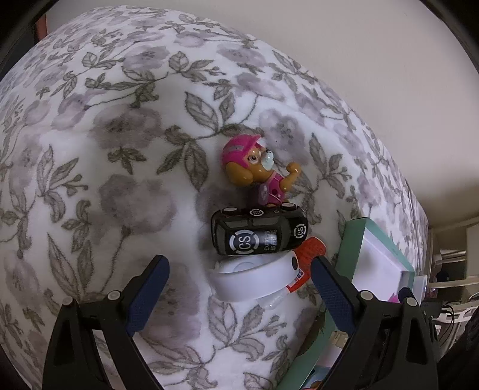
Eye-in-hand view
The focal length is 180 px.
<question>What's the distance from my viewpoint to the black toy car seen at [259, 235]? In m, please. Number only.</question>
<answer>0.117</answer>
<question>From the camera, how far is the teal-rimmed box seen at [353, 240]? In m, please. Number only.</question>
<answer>0.167</answer>
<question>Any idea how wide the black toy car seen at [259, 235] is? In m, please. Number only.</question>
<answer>0.033</answer>
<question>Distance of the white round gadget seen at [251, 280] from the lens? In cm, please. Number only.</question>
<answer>10.1</answer>
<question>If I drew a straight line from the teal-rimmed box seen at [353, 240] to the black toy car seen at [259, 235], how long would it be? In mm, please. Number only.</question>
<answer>122</answer>
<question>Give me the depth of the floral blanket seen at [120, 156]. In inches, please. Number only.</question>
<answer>5.1</answer>
